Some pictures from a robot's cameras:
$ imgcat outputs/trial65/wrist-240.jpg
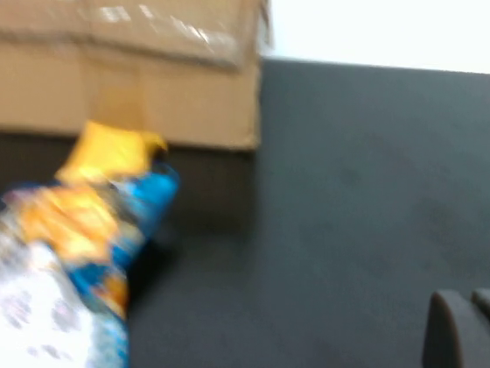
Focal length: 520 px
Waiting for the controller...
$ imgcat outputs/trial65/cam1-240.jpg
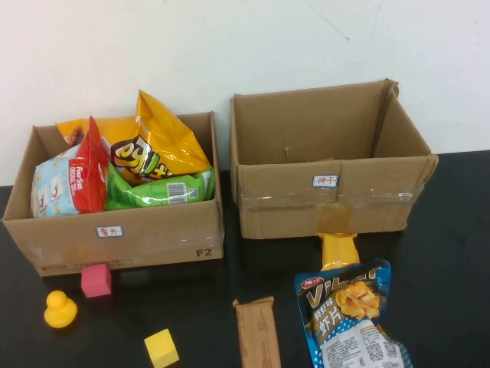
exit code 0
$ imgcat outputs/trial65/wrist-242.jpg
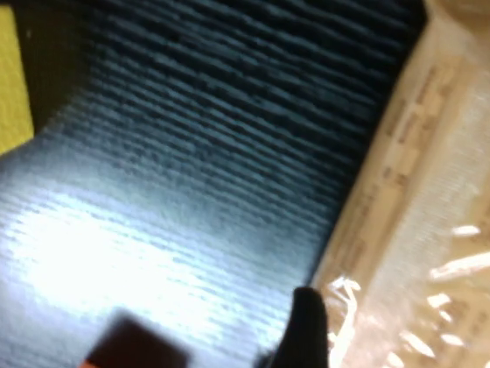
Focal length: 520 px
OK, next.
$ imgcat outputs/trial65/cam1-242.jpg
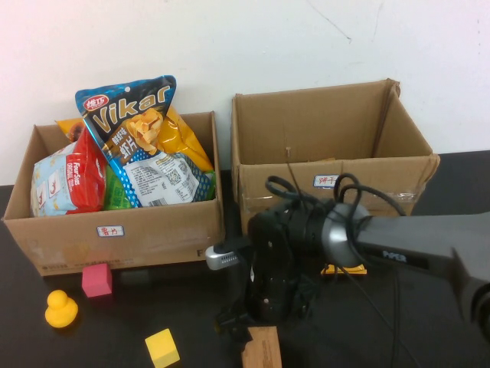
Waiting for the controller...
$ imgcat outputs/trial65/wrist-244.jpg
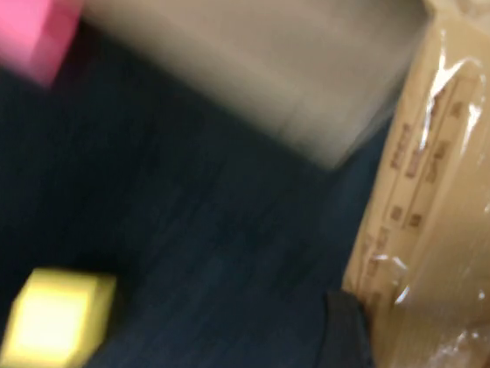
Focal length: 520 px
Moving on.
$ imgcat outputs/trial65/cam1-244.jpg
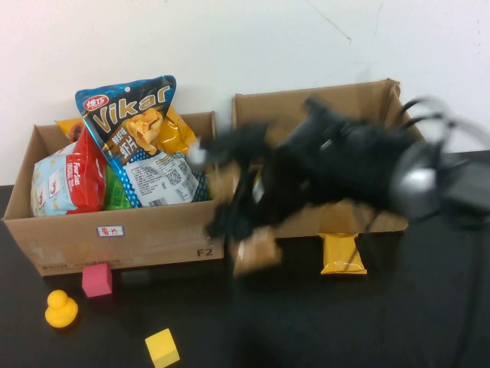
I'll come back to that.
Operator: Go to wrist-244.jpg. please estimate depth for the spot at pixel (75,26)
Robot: 305 mm
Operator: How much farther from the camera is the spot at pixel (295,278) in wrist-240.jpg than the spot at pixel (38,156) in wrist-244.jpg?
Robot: 80 mm
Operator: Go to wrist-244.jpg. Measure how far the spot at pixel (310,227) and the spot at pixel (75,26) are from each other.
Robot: 177 mm
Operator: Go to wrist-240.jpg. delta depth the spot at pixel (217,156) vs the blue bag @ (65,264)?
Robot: 148 mm
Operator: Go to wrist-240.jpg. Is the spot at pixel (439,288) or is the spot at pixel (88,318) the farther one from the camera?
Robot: The spot at pixel (439,288)
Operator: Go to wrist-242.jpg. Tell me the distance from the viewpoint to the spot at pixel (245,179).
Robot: 141 mm
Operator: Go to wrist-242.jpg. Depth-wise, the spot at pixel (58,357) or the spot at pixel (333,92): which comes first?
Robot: The spot at pixel (333,92)
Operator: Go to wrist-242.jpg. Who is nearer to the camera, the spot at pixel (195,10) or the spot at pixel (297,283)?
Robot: The spot at pixel (195,10)
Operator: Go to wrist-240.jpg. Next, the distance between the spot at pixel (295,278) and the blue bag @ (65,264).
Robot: 157 mm
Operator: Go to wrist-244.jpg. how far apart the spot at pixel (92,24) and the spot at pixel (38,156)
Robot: 82 mm
